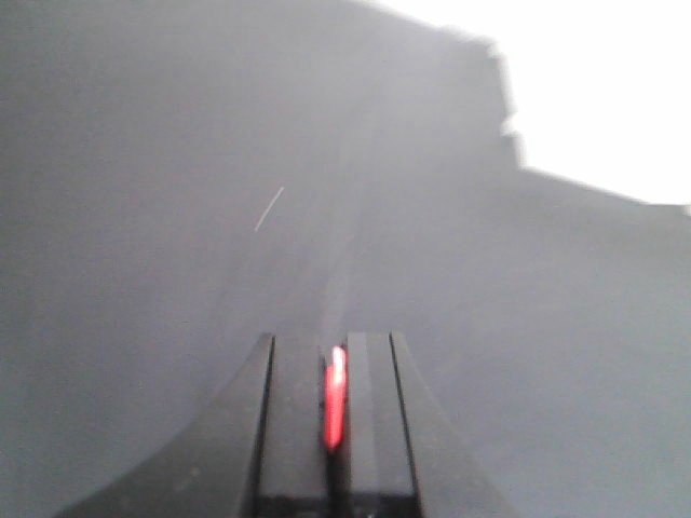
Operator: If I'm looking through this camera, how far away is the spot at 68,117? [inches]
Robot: Roughly 14.1 in.
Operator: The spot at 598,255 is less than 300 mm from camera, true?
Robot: no
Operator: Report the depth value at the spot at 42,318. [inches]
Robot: That's 10.4 in.
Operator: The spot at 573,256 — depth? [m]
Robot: About 0.409 m from the camera.
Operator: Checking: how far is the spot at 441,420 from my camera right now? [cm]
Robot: Looks like 8.9 cm.
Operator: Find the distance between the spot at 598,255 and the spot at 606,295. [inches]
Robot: Estimated: 1.6 in.
